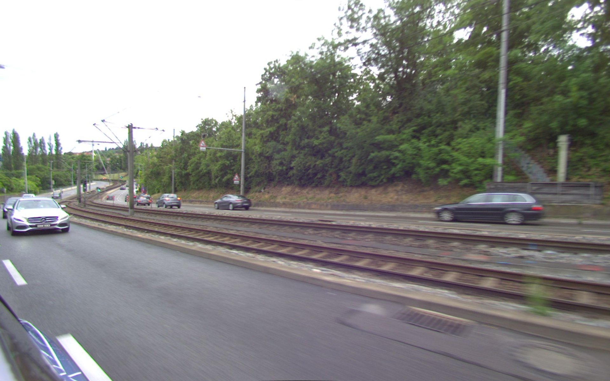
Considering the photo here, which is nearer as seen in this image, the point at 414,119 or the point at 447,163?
the point at 447,163

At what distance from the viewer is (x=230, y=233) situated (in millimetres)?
11588

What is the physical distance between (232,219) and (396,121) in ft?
46.5

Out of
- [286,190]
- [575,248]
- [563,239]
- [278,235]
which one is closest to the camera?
[575,248]

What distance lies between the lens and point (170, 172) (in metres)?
57.6

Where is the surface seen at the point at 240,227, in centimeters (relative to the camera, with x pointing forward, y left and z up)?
(1373, 259, -160)

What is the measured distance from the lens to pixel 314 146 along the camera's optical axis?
92.8 ft

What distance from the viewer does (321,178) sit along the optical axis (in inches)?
1073

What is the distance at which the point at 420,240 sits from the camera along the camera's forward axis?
8.82 m

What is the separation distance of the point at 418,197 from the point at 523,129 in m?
7.68

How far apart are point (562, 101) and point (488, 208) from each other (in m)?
9.64

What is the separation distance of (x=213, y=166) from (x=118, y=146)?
1720cm

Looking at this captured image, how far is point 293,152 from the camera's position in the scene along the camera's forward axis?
94.3 feet

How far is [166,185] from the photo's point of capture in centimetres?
5988

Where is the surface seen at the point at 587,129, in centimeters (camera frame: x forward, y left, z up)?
(1627, -1475, 298)

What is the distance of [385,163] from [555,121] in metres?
9.56

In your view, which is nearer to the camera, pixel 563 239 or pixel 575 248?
pixel 575 248

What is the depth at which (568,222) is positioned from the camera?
45.1 feet

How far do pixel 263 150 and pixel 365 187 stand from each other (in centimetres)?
1267

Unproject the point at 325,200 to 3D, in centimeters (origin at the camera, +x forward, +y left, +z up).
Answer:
(2473, -195, -87)

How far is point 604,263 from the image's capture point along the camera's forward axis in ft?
20.2

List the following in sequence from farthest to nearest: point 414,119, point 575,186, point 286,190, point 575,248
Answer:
point 286,190
point 414,119
point 575,186
point 575,248

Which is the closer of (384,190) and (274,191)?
(384,190)
